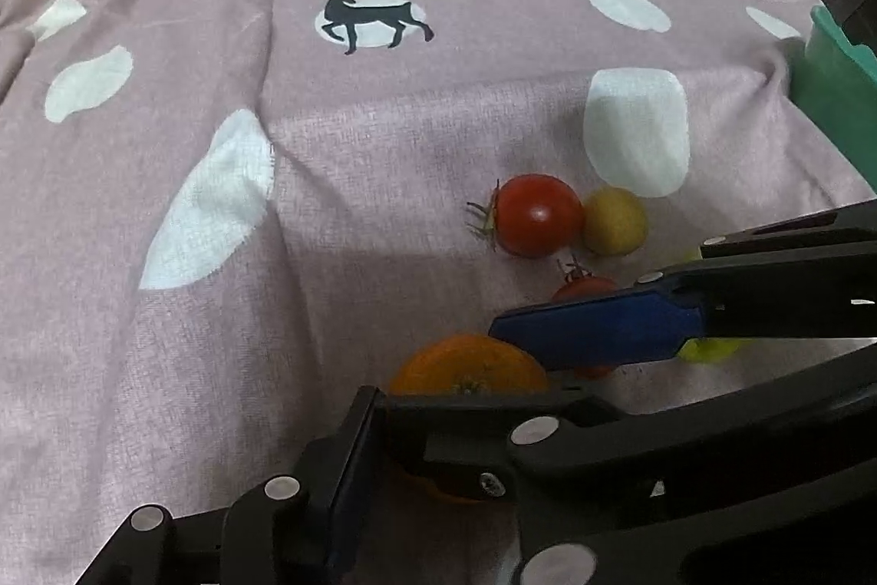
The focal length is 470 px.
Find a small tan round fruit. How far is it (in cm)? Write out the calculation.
Pixel: (614, 228)
Opposite edges: (615, 187), (615, 256)
Size in the image = 256 − 187 = 69 px
Physical size ≈ 2.5 cm
Depth = focal length × physical size / size in the image = 470 × 2.5 / 69 = 17.0 cm
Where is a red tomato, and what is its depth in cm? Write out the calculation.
Pixel: (537, 211)
Opposite edges: (493, 216), (583, 216)
Size in the image = 583 − 493 = 90 px
Physical size ≈ 3.2 cm
Depth = focal length × physical size / size in the image = 470 × 3.2 / 90 = 16.7 cm
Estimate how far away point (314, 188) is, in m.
0.154
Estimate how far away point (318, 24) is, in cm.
24.6
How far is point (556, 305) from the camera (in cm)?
12.2
